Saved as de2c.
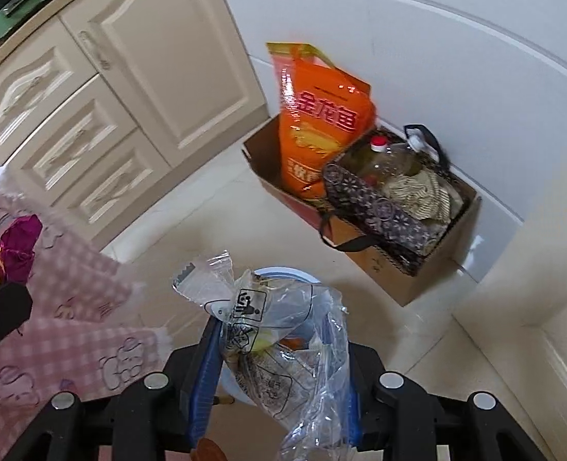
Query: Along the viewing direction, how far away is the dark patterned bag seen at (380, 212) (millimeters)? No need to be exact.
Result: 545
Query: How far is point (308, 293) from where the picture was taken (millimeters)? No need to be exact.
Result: 121
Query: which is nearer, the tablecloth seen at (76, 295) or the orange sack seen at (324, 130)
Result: tablecloth
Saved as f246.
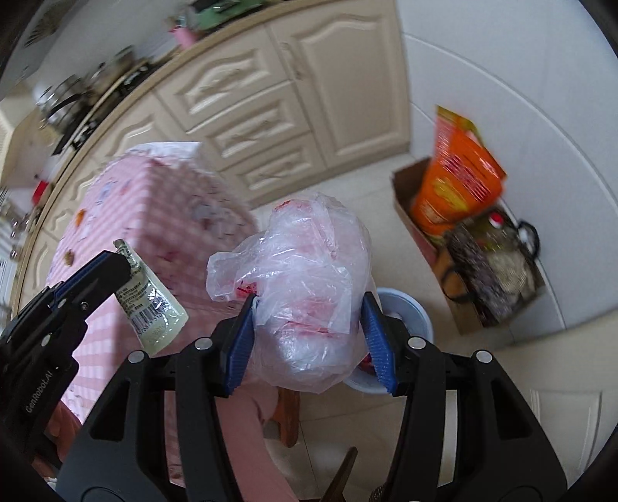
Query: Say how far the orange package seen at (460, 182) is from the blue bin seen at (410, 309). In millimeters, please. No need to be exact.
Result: 379
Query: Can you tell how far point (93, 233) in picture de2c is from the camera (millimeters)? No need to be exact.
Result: 999
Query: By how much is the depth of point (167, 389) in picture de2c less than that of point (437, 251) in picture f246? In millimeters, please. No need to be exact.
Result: 568
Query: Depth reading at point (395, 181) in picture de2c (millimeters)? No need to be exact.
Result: 587
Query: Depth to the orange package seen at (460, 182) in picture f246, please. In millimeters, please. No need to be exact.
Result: 566
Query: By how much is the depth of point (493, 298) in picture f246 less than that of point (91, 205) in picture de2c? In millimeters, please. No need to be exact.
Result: 520
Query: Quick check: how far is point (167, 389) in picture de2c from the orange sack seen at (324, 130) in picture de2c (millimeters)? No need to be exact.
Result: 696
